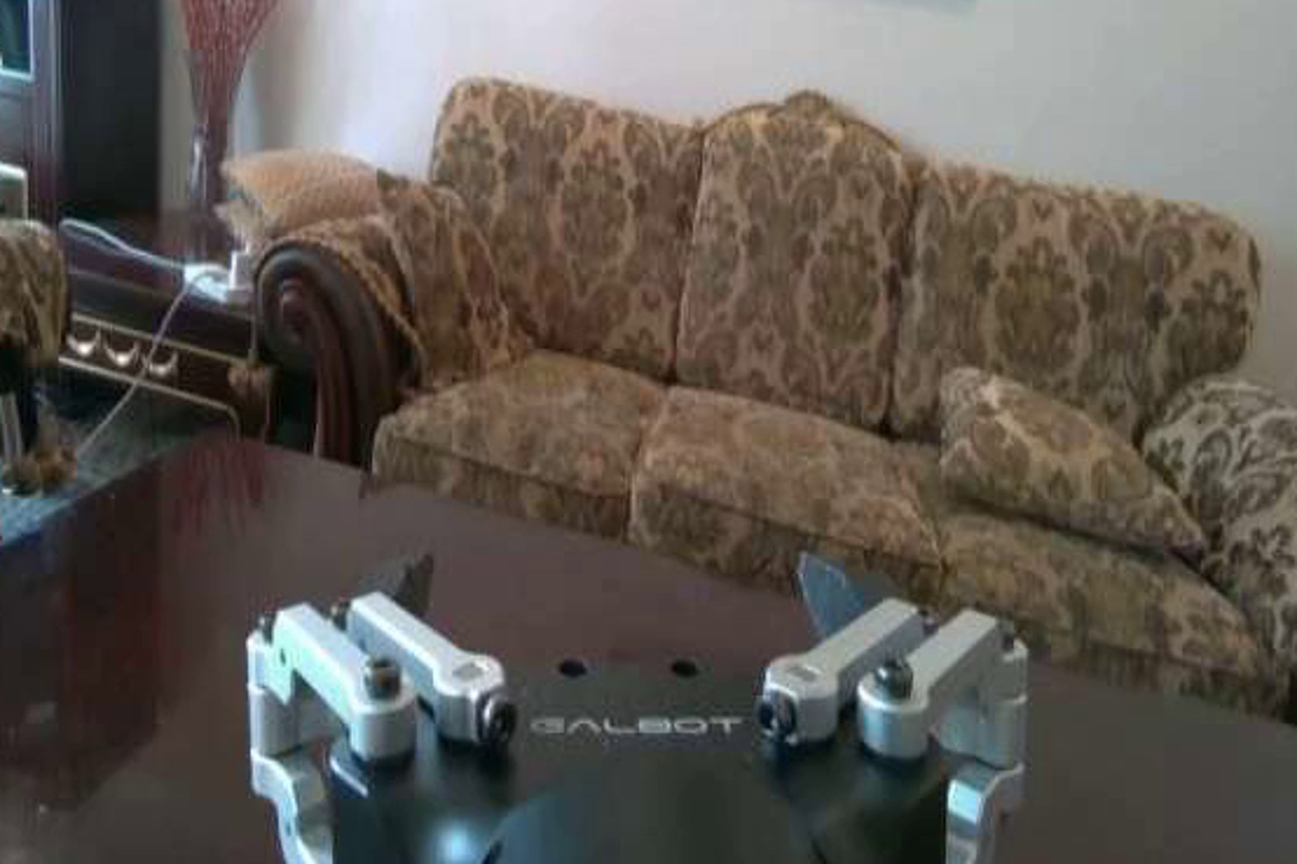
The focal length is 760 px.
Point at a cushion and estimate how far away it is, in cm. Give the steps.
Position in the image: (806, 193)
Edges: (690, 243), (899, 268)
Apparent size = √((899 − 690)² + (268 − 243)²) = 210 px
Actual size ≈ 52.5 cm
Distance from the camera = focal length × actual size / apparent size = 760 × 52.5 / 210 = 190.0 cm
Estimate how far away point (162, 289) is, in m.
1.82
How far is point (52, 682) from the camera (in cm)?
67.7
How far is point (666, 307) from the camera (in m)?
2.02
